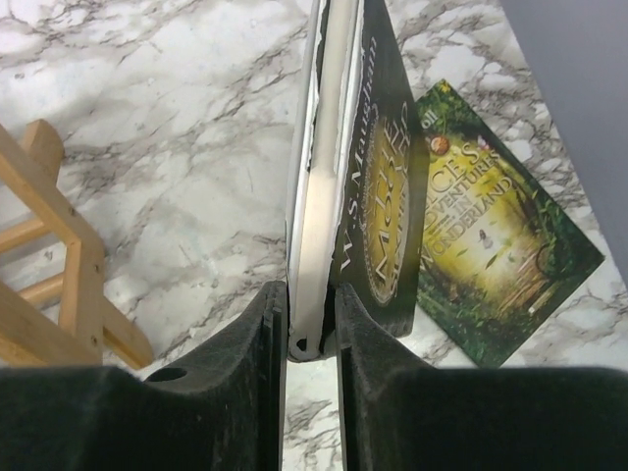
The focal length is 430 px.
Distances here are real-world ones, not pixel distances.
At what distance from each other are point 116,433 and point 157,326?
352mm

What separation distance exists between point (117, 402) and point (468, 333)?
36.7cm

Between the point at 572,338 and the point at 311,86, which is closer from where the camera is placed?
the point at 311,86

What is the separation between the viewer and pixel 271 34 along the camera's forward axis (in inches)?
14.82

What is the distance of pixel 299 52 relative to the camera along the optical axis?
37.8cm

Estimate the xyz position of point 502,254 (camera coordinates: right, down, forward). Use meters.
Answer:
(0.165, 0.017, 0.365)

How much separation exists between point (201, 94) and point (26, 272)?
206mm

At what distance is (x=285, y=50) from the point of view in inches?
14.84

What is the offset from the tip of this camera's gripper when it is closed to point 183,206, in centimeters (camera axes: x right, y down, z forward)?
(-11.0, -4.4, 21.5)

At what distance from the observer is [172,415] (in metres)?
0.032

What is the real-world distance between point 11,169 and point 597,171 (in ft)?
1.561

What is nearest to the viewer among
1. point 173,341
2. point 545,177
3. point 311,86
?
point 311,86

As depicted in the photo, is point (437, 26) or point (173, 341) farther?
point (437, 26)

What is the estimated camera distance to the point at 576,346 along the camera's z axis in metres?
0.380

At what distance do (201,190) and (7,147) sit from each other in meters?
0.137

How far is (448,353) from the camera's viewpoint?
0.373 m

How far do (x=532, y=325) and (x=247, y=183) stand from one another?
0.276 m

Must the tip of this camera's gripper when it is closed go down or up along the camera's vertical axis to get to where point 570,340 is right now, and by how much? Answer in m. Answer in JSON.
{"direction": "down", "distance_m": 0.076}

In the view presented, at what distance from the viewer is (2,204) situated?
0.355 metres

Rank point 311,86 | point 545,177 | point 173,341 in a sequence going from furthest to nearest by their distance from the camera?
point 545,177 → point 173,341 → point 311,86

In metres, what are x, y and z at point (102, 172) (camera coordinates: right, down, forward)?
(-0.177, -0.053, 0.362)

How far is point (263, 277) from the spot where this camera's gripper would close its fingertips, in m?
0.221

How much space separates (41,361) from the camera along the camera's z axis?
21.8 cm

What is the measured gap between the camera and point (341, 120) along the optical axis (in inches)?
5.45

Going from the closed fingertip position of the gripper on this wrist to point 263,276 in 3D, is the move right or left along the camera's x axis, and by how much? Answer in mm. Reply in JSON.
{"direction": "left", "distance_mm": 42}

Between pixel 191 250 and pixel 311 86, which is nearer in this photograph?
pixel 311 86

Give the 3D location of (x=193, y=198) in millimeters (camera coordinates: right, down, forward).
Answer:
(-102, -31, 365)
